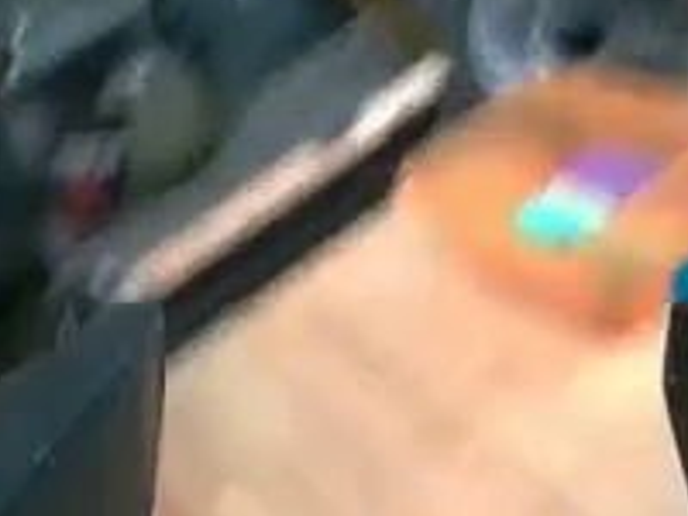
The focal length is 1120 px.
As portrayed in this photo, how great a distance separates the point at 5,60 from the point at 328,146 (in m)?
0.37

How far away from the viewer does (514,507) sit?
0.51m

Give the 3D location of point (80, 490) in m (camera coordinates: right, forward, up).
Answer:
(-0.019, 0.081, -0.016)

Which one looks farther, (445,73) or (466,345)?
(445,73)

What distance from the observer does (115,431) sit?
8.8cm

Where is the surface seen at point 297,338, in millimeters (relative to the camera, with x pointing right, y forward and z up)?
(-30, 722, -50)

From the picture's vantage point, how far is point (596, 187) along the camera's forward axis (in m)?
0.66

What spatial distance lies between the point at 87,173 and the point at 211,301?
18.2 centimetres

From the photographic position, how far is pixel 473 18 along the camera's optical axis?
2.17 meters

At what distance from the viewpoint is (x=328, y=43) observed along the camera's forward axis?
3795 mm

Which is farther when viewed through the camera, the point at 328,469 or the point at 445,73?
the point at 445,73

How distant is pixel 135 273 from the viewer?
90.8 centimetres

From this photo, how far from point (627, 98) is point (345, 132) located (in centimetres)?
34.5

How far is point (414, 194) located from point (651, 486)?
0.25m

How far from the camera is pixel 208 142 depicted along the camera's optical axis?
3.56 meters

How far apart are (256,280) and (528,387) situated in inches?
10.97

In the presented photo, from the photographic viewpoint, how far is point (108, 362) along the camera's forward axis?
0.09m

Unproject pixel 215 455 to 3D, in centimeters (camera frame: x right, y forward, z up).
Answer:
(-7.4, 65.4, -11.2)

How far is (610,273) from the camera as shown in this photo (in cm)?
54.5

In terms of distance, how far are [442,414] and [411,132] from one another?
33.3 cm
